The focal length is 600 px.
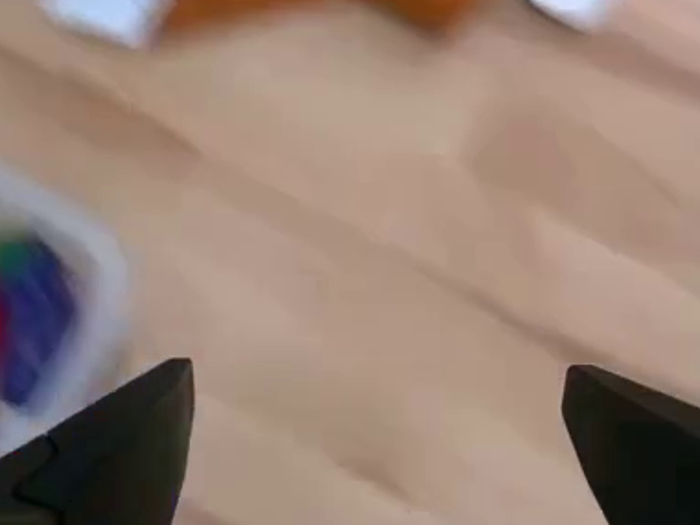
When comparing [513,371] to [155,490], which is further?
[513,371]

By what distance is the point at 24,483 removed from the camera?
0.059m

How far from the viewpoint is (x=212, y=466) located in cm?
24.4

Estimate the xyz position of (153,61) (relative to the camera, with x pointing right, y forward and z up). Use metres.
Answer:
(-0.090, 0.270, 0.092)

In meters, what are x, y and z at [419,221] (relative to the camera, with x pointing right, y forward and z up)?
(0.030, 0.266, 0.018)

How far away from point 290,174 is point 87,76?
104 mm

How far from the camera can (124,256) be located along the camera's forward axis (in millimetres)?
256

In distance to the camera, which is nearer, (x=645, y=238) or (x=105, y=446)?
(x=105, y=446)

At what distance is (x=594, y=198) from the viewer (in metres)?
0.272

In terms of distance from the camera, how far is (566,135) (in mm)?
276

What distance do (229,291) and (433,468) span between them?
11.5 centimetres

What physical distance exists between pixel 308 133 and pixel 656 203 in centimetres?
15.9

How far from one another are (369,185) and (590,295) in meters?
0.108

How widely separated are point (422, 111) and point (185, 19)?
0.380 ft

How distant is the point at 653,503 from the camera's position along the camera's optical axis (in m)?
0.086

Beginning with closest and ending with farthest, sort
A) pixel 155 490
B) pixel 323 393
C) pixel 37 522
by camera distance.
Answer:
pixel 37 522
pixel 155 490
pixel 323 393

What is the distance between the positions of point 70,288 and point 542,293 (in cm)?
19.9

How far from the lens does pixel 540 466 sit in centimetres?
25.2

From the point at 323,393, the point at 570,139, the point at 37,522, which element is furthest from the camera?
the point at 570,139

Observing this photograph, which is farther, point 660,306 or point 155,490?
point 660,306

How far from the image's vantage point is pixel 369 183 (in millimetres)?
267

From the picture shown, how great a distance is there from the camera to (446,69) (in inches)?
10.94

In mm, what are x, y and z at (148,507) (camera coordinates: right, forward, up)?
(-28, 81, -34)
